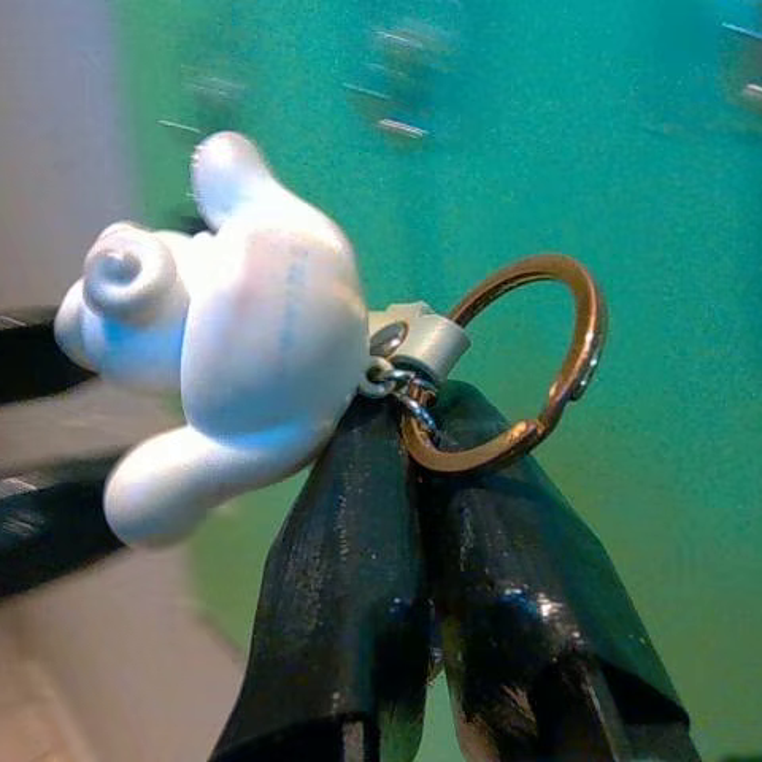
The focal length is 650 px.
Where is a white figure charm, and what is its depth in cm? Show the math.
Pixel: (240, 318)
Edge pixels: (99, 238), (303, 465)
Span in the image = sqrt((303 - 99)^2 + (465 - 238)^2) = 305 px
Physical span ≈ 3.8 cm
Depth = focal length * physical span / span in the image = 650 * 3.8 / 305 = 8.1 cm
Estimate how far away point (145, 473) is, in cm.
7.6
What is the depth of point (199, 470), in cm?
7.6
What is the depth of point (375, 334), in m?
0.092
